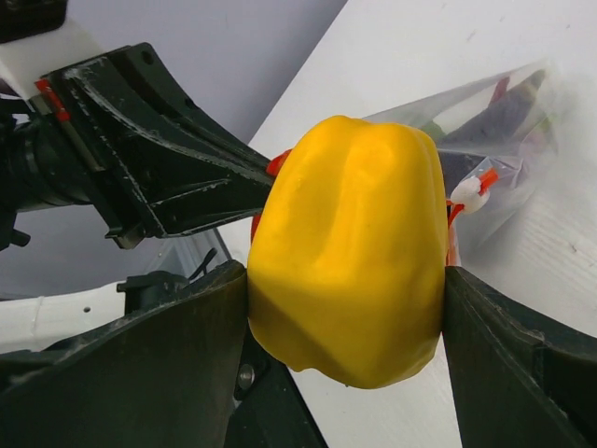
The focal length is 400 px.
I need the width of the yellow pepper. I'd put it at 2.4 in.
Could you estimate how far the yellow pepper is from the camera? Maybe 4.7 in.
